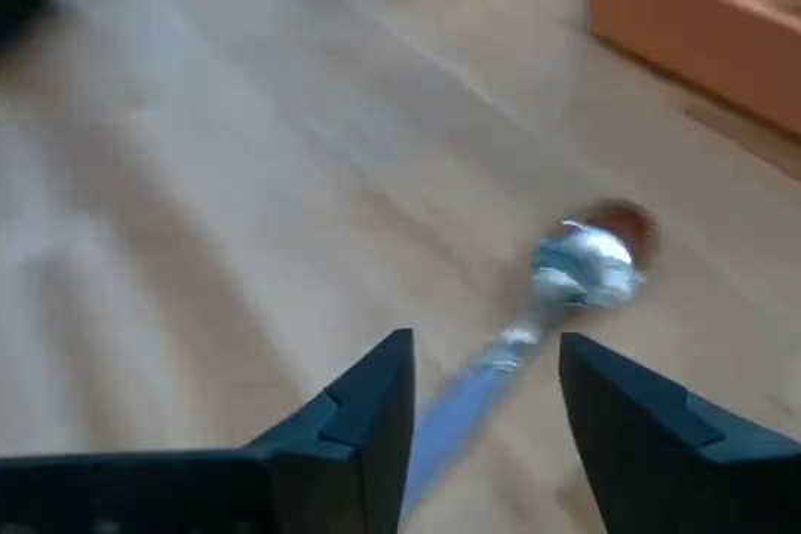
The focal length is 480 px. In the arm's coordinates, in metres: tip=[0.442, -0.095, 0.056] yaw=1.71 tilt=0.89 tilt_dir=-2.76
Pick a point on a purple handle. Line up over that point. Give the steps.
Purple handle: at (463, 402)
Spot straight below the gripper: (536, 402)
Gap right in the image ≈ -0.022 m
Gap up in the image ≈ -0.001 m
Image right, in the arm's axes = (cos(yaw), sin(yaw)) = (cos(1.71), sin(1.71)) = (-0.139, 0.990)
Image up, in the arm's axes = (-sin(yaw), cos(yaw)) = (-0.990, -0.139)
Move = gap right × image right + gap up × image up = -0.022 × (-0.139, 0.990) + (-0.001) × (-0.990, -0.139) = (0.004, -0.022) m
New position = tip + move = (0.442, -0.095) + (0.004, -0.022) = (0.446, -0.117) m
Distance to move = √(0.004² + (-0.022)²) = 0.022 m
Lined up already (within 0.02 m)? 0.022 ≥ 0.02, so no
